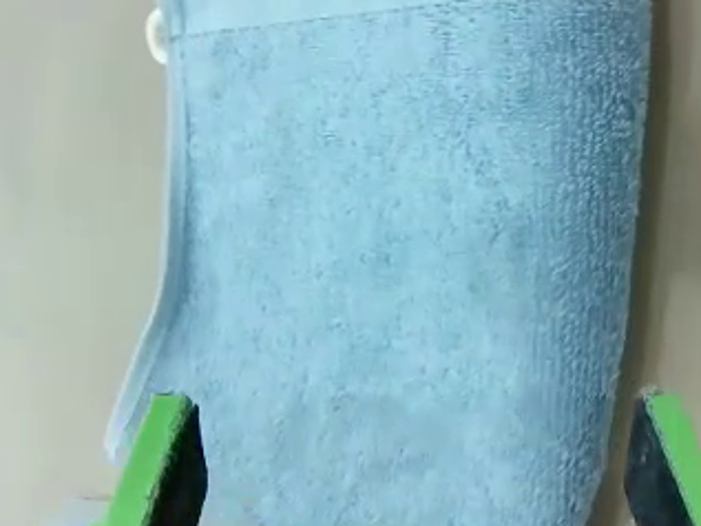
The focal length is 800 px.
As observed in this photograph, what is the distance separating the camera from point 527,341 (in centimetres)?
17.9

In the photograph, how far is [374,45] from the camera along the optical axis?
20.8cm

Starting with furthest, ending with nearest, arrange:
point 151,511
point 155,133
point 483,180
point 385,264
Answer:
point 155,133, point 385,264, point 483,180, point 151,511

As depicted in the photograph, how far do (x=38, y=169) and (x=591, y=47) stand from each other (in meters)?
0.31

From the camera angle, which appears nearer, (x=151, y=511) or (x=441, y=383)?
(x=151, y=511)

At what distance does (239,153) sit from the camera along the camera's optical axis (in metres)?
0.26

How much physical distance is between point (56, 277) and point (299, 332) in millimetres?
191

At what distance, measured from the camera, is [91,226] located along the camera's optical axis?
13.79 inches

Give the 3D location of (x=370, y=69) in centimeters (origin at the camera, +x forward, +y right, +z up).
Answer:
(21.0, 0.5, 5.2)

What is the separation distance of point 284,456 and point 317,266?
6.2 centimetres

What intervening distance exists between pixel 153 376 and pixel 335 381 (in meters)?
0.10

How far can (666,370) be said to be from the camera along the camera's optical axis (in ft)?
0.58

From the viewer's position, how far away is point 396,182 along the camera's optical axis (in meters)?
0.21

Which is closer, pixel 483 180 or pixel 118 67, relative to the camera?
pixel 483 180

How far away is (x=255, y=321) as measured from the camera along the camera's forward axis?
0.848ft

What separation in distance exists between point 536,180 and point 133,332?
0.21 meters

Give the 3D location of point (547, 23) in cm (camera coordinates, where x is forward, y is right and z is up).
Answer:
(16.3, 4.2, 5.1)

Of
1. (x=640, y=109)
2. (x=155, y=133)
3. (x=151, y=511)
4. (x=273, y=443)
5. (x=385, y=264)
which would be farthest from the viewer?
(x=155, y=133)

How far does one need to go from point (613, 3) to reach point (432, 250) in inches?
3.02

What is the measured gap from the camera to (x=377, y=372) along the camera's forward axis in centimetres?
21.9

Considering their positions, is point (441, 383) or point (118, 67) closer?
point (441, 383)

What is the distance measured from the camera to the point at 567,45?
0.526 ft

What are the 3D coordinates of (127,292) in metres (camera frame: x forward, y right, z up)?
(0.333, -0.095, -0.014)
